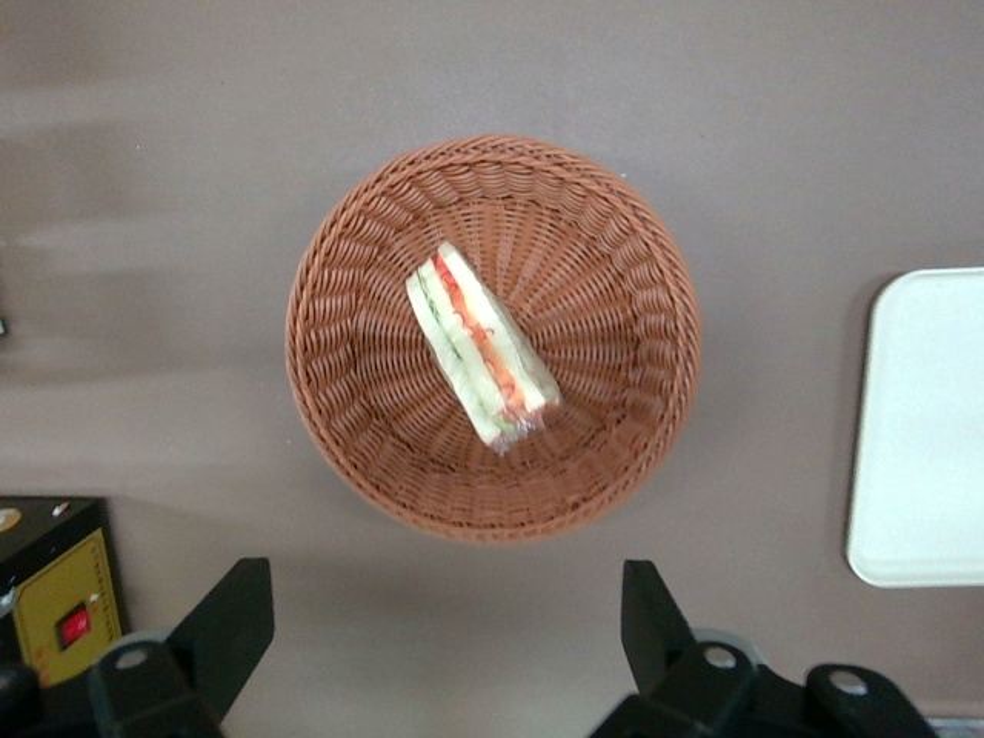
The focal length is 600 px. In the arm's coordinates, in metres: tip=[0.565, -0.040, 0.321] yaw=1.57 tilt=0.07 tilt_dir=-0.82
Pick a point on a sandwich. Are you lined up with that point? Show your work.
Sandwich: pixel (480, 351)
Going straight down, the gripper lands at: (490, 392)
Gap right in the image: about -0.007 m
Gap up in the image: about 0.022 m
Image right, in the arm's axes = (cos(yaw), sin(yaw)) = (cos(1.57), sin(1.57)) = (0.001, 1.000)
Image up, in the arm's axes = (-sin(yaw), cos(yaw)) = (-1.000, 0.001)
Move = gap right * image right + gap up * image up = -0.007 * (0.001, 1.000) + 0.022 * (-1.000, 0.001) = (-0.022, -0.007) m
New position = tip + move = (0.565, -0.040) + (-0.022, -0.007) = (0.543, -0.047) m
Length of the move = sqrt((-0.022)^2 + (-0.007)^2) = 0.023 m
Lined up (within 0.02 m)? 0.023 >= 0.02, so no
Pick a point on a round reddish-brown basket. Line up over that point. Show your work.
Round reddish-brown basket: pixel (615, 231)
Going straight down, the gripper lands at: (490, 392)
Gap right in the image: about 0.084 m
Gap up in the image: about 0.096 m
Image right, in the arm's axes = (cos(yaw), sin(yaw)) = (cos(1.57), sin(1.57)) = (0.001, 1.000)
Image up, in the arm's axes = (-sin(yaw), cos(yaw)) = (-1.000, 0.001)
Move = gap right * image right + gap up * image up = 0.084 * (0.001, 1.000) + 0.096 * (-1.000, 0.001) = (-0.096, 0.084) m
New position = tip + move = (0.565, -0.040) + (-0.096, 0.084) = (0.469, 0.044) m
Length of the move = sqrt((-0.096)^2 + 0.084^2) = 0.128 m
Already lined up (within 0.02 m)? 0.128 >= 0.02, so no
